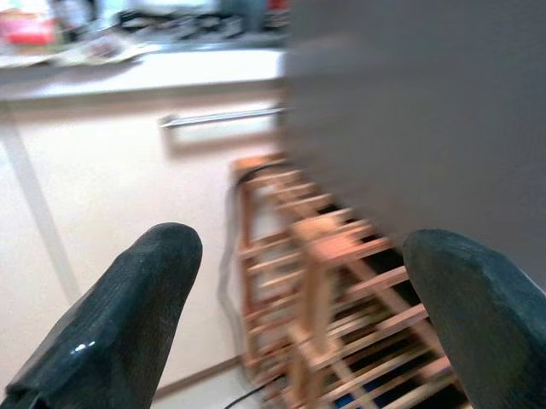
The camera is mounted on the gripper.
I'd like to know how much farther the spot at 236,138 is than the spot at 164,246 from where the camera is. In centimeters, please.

49.3 centimeters

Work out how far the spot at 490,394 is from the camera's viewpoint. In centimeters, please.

6.7 centimeters

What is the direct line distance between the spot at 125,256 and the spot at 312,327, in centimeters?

44.0 centimeters

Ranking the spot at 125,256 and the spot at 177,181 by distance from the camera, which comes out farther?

the spot at 177,181

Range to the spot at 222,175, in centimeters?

59.8 centimeters

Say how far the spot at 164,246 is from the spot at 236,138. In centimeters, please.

50.9 centimeters

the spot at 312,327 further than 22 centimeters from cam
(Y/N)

Y

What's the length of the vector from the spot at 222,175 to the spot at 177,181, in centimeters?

7.5 centimeters

